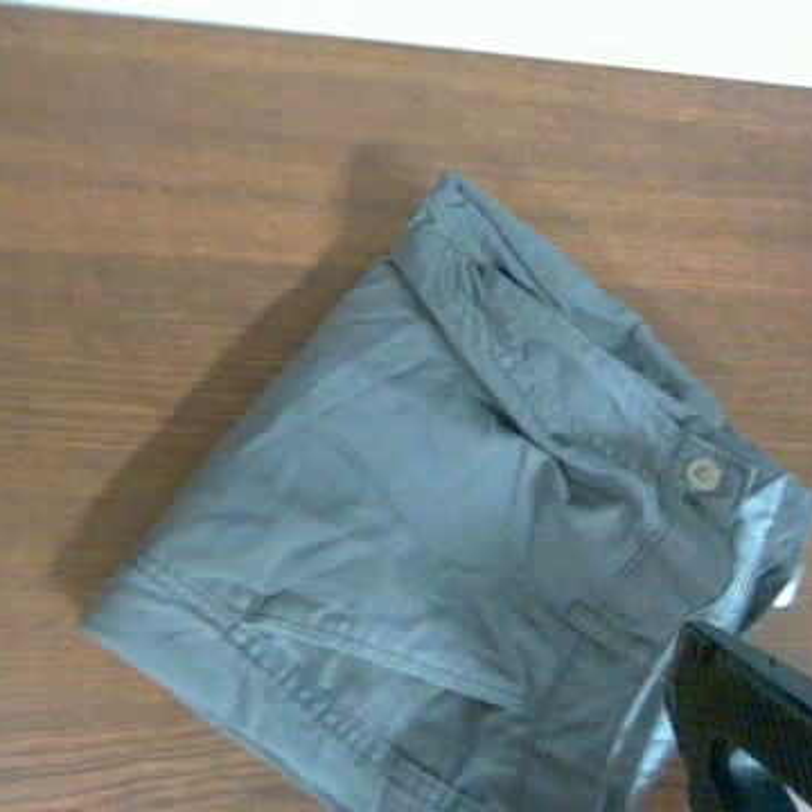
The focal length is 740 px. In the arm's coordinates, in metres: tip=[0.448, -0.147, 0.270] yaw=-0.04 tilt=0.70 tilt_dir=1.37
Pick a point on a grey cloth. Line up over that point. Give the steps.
Grey cloth: pixel (486, 497)
Where the gripper would land: (241, 605)
Error right in the image ≈ 0.116 m
Error up in the image ≈ 0.052 m
Image right, in the arm's axes = (cos(yaw), sin(yaw)) = (cos(-0.04), sin(-0.04)) = (0.999, -0.040)
Image up, in the arm's axes = (-sin(yaw), cos(yaw)) = (0.040, 0.999)
Move = error right * image right + error up * image up = 0.116 * (0.999, -0.040) + 0.052 * (0.040, 0.999) = (0.118, 0.047) m
Goal = tip + move = (0.448, -0.147) + (0.118, 0.047) = (0.566, -0.100) m
Distance to move = sqrt(0.118^2 + 0.047^2) = 0.127 m
Lined up already (within 0.02 m)? 0.127 >= 0.02, so no
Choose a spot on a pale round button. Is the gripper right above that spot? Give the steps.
Pale round button: pixel (702, 472)
Where the gripper would land: (241, 605)
Error right in the image ≈ 0.218 m
Error up in the image ≈ 0.064 m
Image right, in the arm's axes = (cos(yaw), sin(yaw)) = (cos(-0.04), sin(-0.04)) = (0.999, -0.040)
Image up, in the arm's axes = (-sin(yaw), cos(yaw)) = (0.040, 0.999)
Move = error right * image right + error up * image up = 0.218 * (0.999, -0.040) + 0.064 * (0.040, 0.999) = (0.220, 0.055) m
Goal = tip + move = (0.448, -0.147) + (0.220, 0.055) = (0.668, -0.092) m
Distance to move = sqrt(0.220^2 + 0.055^2) = 0.227 m
Lined up (within 0.02 m)? 0.227 >= 0.02, so no
